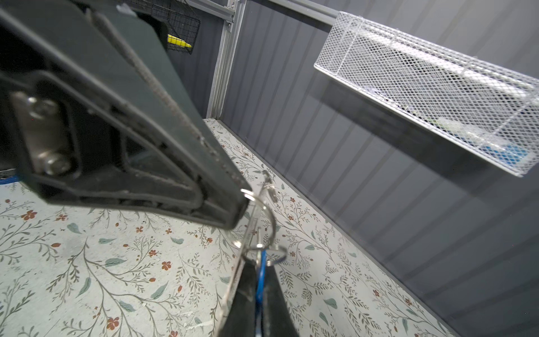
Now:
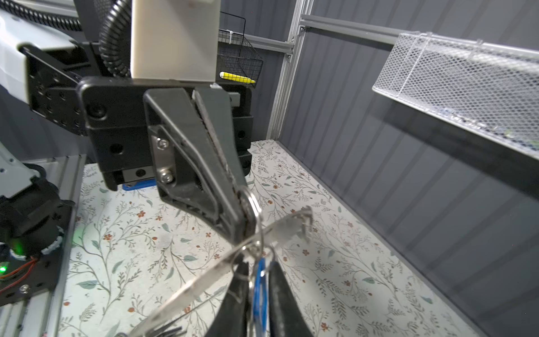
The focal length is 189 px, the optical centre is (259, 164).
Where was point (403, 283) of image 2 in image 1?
[336, 244]
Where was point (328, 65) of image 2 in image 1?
[270, 39]
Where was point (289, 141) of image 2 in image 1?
[232, 120]
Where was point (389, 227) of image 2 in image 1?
[323, 199]
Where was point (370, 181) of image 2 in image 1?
[308, 159]
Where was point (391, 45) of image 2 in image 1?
[330, 26]
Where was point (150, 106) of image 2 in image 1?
moved
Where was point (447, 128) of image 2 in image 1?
[370, 109]
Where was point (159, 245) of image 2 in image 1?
[63, 253]
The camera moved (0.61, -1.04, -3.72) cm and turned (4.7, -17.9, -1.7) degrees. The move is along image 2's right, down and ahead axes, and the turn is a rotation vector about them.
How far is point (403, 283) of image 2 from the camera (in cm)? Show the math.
Match in image 1: (336, 244)
Lens distortion: small, but non-square pixels can throw off triangulation
Depth ≈ 46.1 cm
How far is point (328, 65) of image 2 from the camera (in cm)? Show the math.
Match in image 1: (270, 39)
Lens distortion: small, but non-square pixels can throw off triangulation
Depth ≈ 65.8 cm
